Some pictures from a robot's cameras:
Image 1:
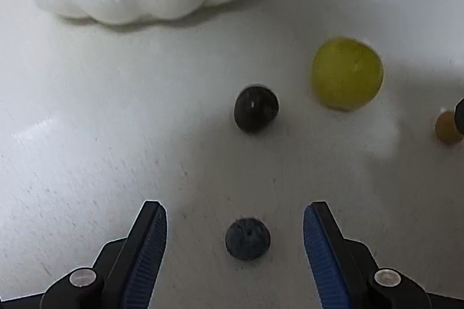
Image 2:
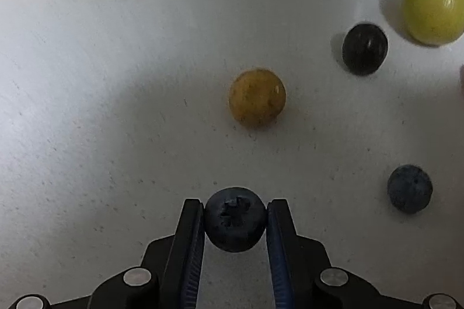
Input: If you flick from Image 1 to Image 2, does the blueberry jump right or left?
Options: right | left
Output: right
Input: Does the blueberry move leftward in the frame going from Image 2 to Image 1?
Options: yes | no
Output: yes
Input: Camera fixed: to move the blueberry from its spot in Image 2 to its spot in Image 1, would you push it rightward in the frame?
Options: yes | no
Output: no
